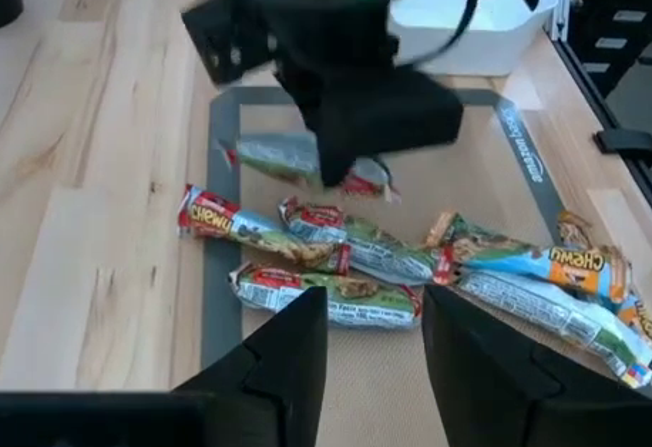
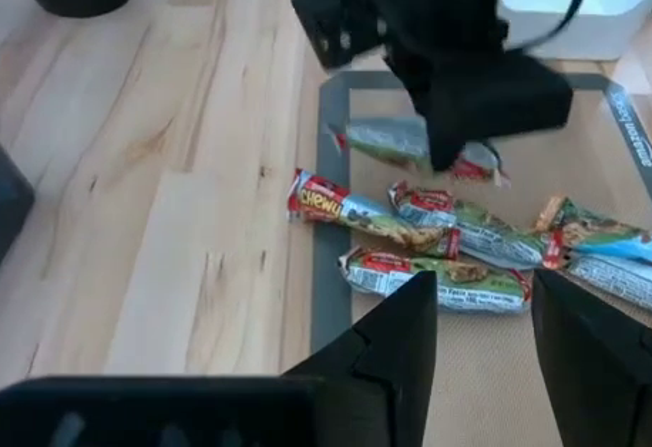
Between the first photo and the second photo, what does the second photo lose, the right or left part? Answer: Right
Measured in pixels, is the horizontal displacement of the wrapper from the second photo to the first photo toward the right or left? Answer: Left
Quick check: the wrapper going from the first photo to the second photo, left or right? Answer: Right
